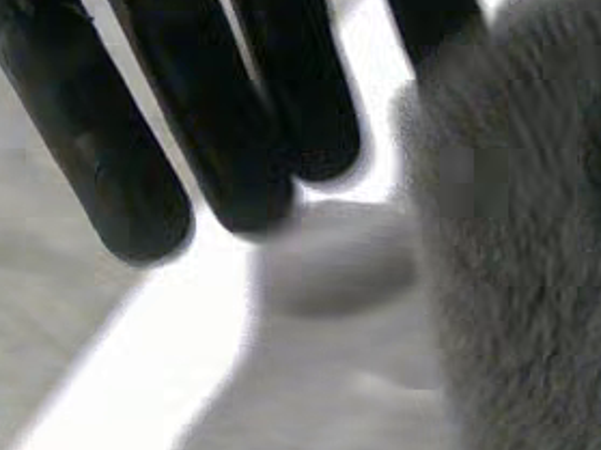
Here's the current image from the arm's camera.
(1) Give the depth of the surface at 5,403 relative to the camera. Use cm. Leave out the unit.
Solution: 72.1
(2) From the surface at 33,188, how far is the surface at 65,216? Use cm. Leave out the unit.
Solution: 3.6
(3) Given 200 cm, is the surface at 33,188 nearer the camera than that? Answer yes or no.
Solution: Yes.
